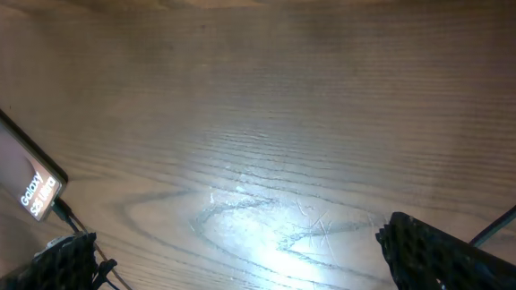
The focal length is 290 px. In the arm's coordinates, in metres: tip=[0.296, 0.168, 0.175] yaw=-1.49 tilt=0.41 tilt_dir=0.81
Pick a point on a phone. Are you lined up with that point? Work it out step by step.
Phone: pixel (12, 159)
Spot straight below the gripper: (285, 156)
Offset right in the image ≈ -0.335 m
Offset up in the image ≈ -0.020 m
Image right, in the arm's axes = (cos(yaw), sin(yaw)) = (cos(-1.49), sin(-1.49)) = (0.081, -0.997)
Image up, in the arm's axes = (-sin(yaw), cos(yaw)) = (0.997, 0.081)
Move = offset right × image right + offset up × image up = -0.335 × (0.081, -0.997) + (-0.020) × (0.997, 0.081) = (-0.047, 0.332) m
Target = tip + move = (0.296, 0.168) + (-0.047, 0.332) = (0.249, 0.500) m
Length of the move = √((-0.047)² + 0.332²) = 0.335 m
Lined up (within 0.02 m)? 0.335 ≥ 0.02, so no
